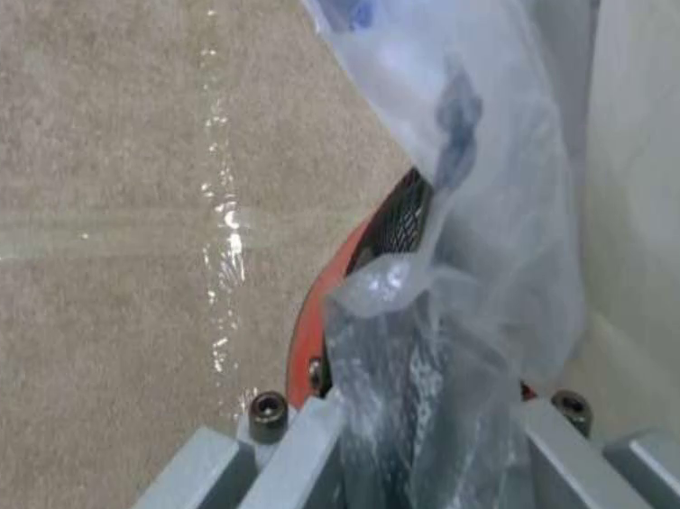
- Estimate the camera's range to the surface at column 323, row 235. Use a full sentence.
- The camera sees the surface at column 323, row 235 at a depth of 55.4 cm.
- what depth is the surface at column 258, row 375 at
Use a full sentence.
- The photo places the surface at column 258, row 375 at a depth of 45.9 cm.
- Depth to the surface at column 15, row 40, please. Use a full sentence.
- Relative to the camera, the surface at column 15, row 40 sits at a depth of 49.8 cm.
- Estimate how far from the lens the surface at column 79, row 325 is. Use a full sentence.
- The distance between the lens and the surface at column 79, row 325 is 41.5 cm.
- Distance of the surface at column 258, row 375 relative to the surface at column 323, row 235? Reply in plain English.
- Straight-line distance, the surface at column 323, row 235 to the surface at column 258, row 375: 16.0 cm.
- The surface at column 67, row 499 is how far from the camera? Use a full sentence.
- The surface at column 67, row 499 is at a depth of 36.3 cm.
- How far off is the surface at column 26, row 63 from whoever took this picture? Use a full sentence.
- The surface at column 26, row 63 sits 49.3 cm from the camera.
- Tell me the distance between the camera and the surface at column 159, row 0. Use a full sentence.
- Seen from the camera, the surface at column 159, row 0 lies at a depth of 58.9 cm.
